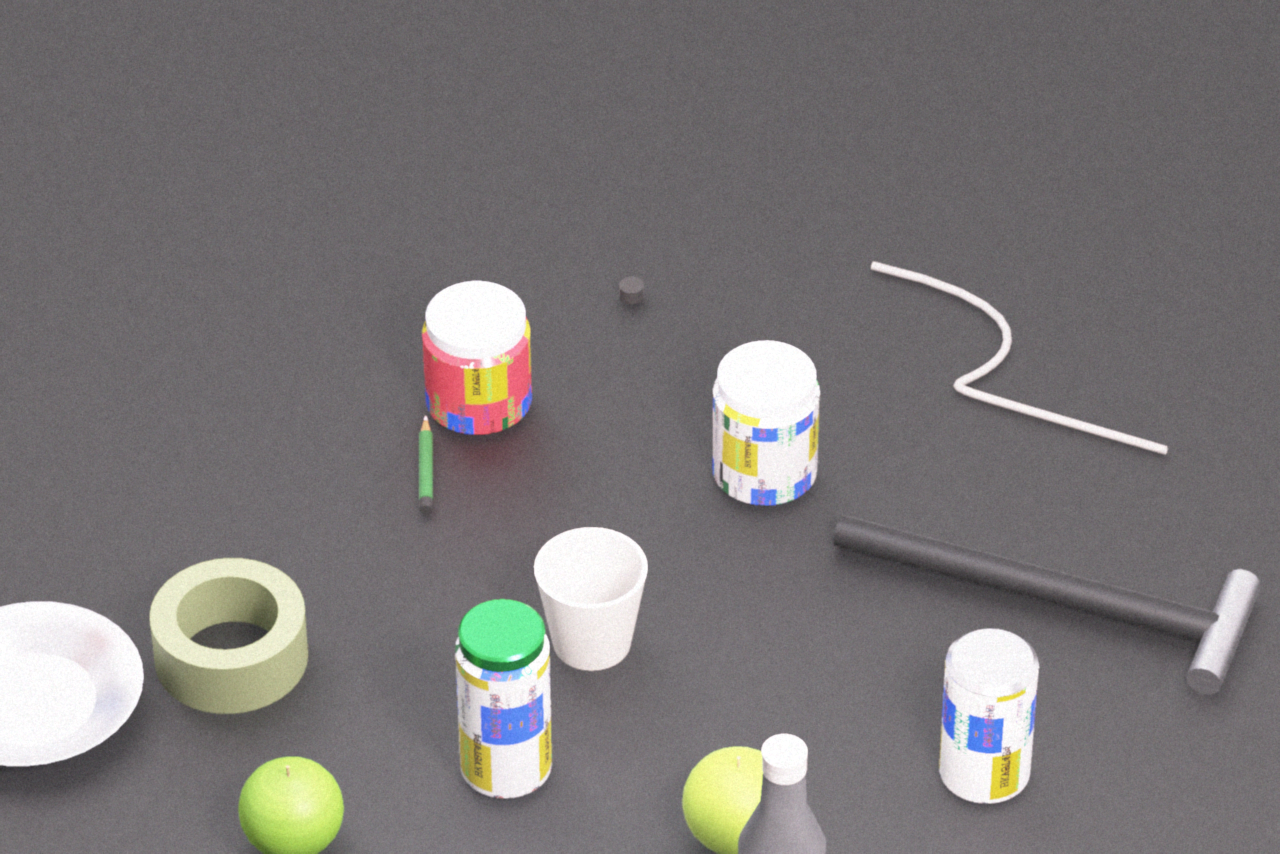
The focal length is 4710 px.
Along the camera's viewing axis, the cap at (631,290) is 3.81 m out.
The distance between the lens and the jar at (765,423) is 3.58 m.
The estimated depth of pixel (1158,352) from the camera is 3.77 m.
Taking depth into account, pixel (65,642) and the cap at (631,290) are 0.58 m apart.
